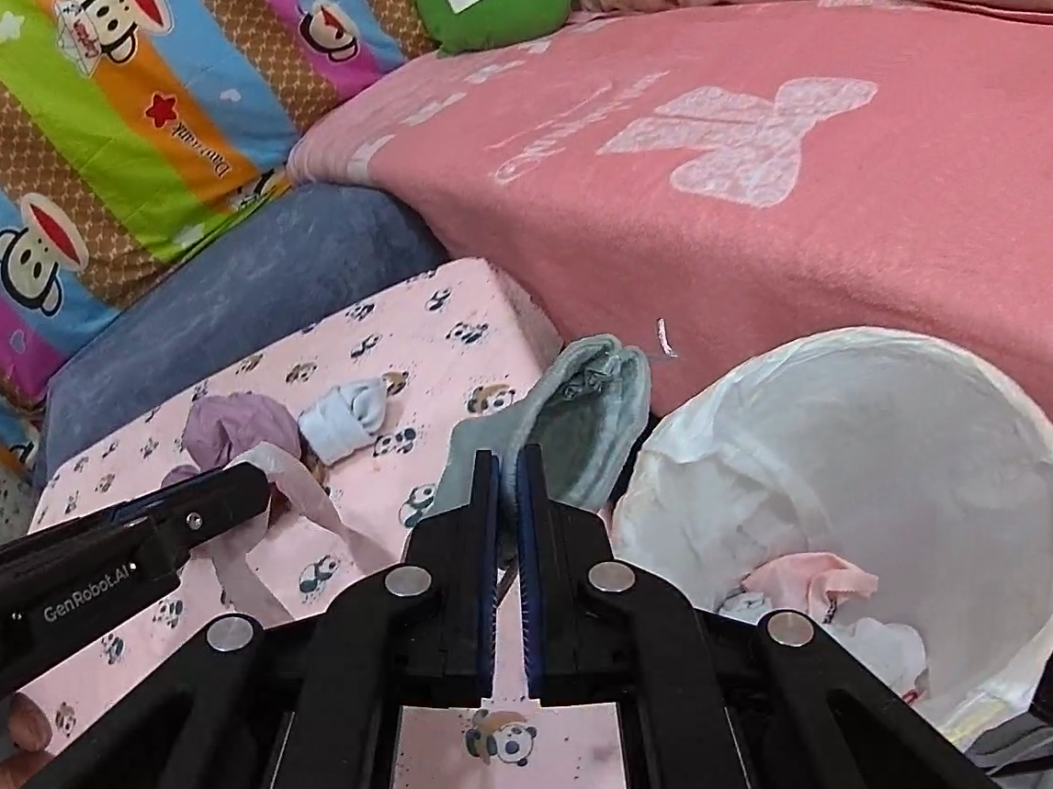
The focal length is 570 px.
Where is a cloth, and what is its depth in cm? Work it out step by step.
Position in the image: (345, 422)
Edge pixels: (333, 387), (364, 448)
Size in the image = √((364 − 333)² + (448 − 387)²) = 68 px
Real size ≈ 4.9 cm
Distance from the camera = focal length × real size ÷ size in the image = 570 × 4.9 ÷ 68 = 41.1 cm
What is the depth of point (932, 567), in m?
0.30
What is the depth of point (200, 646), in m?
0.06
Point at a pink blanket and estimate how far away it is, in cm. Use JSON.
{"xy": [758, 177], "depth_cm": 40.4}
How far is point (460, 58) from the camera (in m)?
1.16
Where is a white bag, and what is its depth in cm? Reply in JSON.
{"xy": [890, 451], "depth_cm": 31.9}
